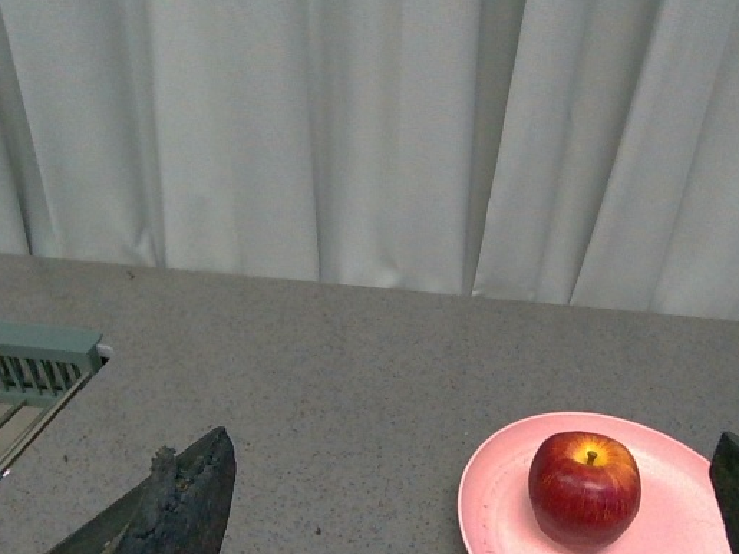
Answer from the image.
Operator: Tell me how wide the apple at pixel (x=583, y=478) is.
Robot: Around 2.9 in across.
